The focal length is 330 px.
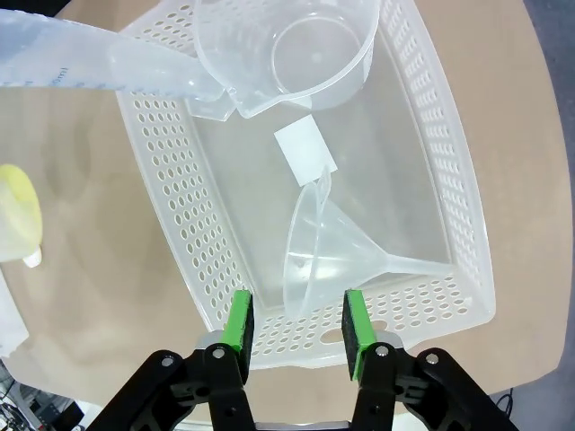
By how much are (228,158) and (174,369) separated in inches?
8.45

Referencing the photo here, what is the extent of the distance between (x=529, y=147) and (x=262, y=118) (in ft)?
0.763

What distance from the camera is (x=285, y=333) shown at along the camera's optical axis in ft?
0.883

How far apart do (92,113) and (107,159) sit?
0.058m

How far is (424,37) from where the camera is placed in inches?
6.26

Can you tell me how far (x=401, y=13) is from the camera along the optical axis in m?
0.168

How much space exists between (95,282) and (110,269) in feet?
0.139

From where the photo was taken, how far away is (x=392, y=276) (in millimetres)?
274

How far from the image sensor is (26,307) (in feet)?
1.464

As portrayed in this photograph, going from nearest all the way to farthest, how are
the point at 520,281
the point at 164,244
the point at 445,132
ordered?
the point at 445,132, the point at 520,281, the point at 164,244

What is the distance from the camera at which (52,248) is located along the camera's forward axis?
378 mm

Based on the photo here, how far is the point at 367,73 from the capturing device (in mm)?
235

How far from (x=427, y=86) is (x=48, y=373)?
0.786m

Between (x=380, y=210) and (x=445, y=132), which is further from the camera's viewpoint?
(x=380, y=210)

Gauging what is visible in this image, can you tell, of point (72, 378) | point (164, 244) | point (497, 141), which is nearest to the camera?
point (497, 141)

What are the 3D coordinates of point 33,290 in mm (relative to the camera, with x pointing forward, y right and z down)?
(422, -435, 119)

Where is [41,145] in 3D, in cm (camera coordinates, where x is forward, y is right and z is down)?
(33.7, -33.1, -10.1)

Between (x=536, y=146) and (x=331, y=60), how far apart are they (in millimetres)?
191

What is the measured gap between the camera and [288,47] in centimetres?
24.6

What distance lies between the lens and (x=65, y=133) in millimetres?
322

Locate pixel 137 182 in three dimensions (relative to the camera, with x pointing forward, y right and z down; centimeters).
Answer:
(31.3, -15.8, -3.9)

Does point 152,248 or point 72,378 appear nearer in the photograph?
point 152,248

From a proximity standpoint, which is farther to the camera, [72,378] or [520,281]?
[72,378]
